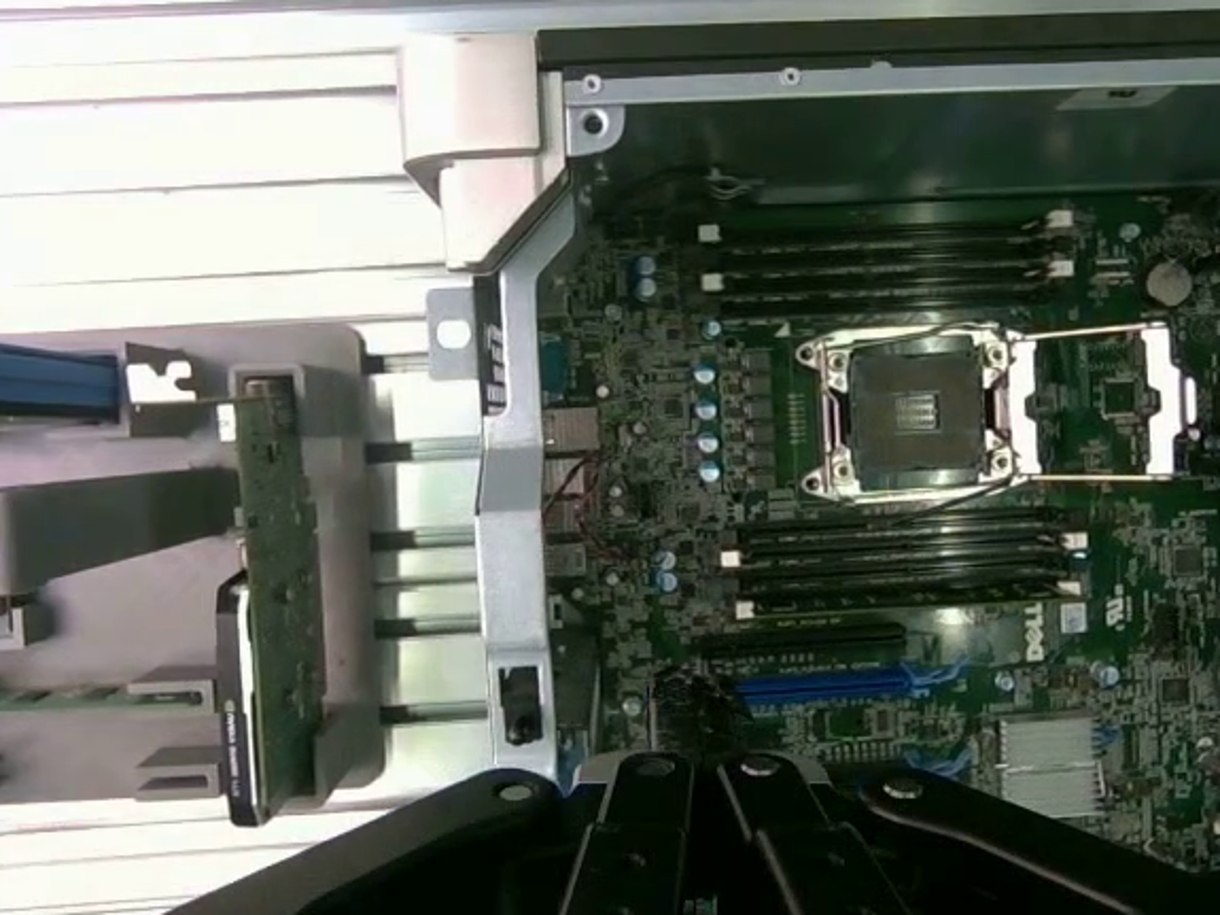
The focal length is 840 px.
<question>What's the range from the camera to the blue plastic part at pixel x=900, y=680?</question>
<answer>14.1 inches</answer>
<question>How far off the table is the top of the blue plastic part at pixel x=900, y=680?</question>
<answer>1.2 inches</answer>
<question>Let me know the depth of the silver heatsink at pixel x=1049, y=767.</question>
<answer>14.4 inches</answer>
